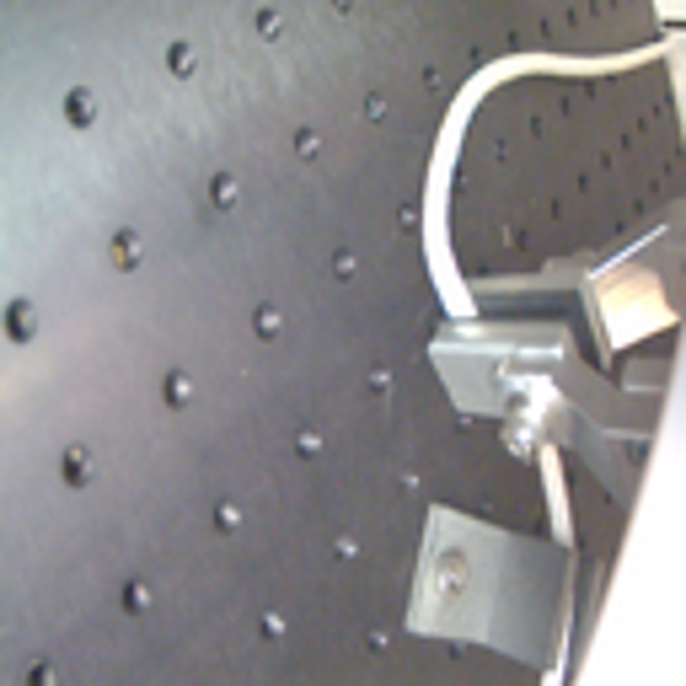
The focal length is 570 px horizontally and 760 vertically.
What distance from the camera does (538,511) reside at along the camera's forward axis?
7.58 inches

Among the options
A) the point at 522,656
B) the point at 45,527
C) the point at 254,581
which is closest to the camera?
the point at 45,527

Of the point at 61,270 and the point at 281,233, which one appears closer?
the point at 61,270

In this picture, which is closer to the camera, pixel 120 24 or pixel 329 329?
pixel 120 24

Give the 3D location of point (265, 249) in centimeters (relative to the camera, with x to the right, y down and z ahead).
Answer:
(-1.7, -1.7, 12.9)

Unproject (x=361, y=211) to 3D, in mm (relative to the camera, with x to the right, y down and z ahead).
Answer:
(6, -26, 145)

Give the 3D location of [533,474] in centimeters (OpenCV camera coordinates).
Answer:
(6.8, 3.3, 19.0)

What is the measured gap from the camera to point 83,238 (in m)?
0.105

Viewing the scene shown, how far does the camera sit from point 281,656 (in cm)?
13.2

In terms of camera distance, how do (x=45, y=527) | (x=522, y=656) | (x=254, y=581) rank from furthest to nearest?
(x=522, y=656)
(x=254, y=581)
(x=45, y=527)

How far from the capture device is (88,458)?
10.8cm

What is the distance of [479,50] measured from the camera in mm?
174

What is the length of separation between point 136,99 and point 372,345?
0.074 metres

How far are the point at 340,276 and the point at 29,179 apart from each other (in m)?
0.077

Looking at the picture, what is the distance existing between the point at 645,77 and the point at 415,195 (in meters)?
0.181

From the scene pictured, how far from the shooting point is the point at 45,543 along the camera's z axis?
100 mm

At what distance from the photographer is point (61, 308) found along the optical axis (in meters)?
0.103

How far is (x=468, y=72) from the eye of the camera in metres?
0.171

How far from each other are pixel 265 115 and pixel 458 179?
68mm

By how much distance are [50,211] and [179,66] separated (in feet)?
0.128

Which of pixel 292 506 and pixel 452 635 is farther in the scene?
pixel 452 635

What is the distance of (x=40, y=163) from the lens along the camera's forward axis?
100mm

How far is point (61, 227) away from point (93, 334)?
0.68 inches
